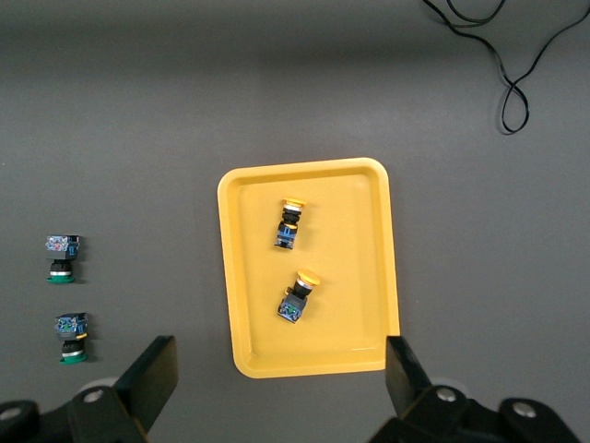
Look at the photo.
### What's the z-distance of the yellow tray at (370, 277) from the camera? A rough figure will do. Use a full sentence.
The distance between the lens and the yellow tray at (370, 277) is 0.58 metres.

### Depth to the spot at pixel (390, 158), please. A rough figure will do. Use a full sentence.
The spot at pixel (390, 158) lies at roughly 0.57 metres from the camera.

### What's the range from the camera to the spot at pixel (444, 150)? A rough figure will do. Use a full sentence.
The picture puts the spot at pixel (444, 150) at a depth of 0.57 metres.

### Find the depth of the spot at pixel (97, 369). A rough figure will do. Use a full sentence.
The distance between the lens and the spot at pixel (97, 369) is 0.61 metres.

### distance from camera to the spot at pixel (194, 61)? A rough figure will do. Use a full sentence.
From the lens, the spot at pixel (194, 61) is about 0.58 metres away.

